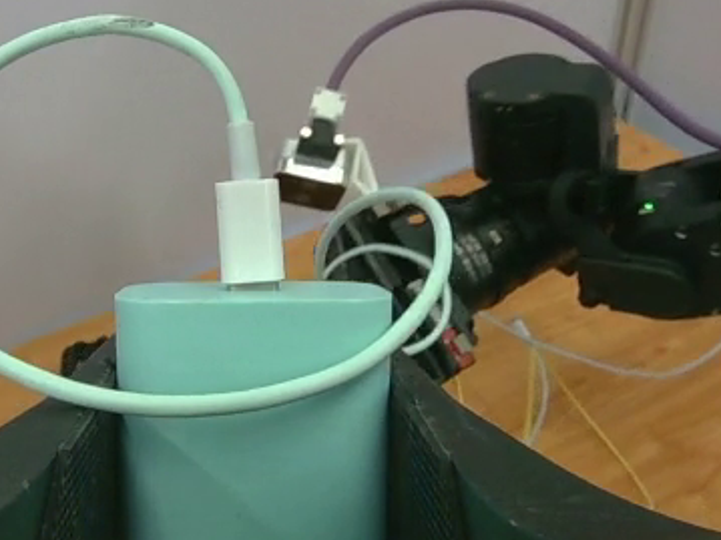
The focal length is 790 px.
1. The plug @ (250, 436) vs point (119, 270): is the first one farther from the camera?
No
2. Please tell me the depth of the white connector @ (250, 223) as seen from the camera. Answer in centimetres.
Roughly 11.9 cm
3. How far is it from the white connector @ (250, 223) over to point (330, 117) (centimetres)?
Roughly 31.2 cm
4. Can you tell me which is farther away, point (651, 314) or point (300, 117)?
Point (300, 117)
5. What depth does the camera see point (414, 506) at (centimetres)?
Roughly 10.7 cm
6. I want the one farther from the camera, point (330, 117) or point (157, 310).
Point (330, 117)
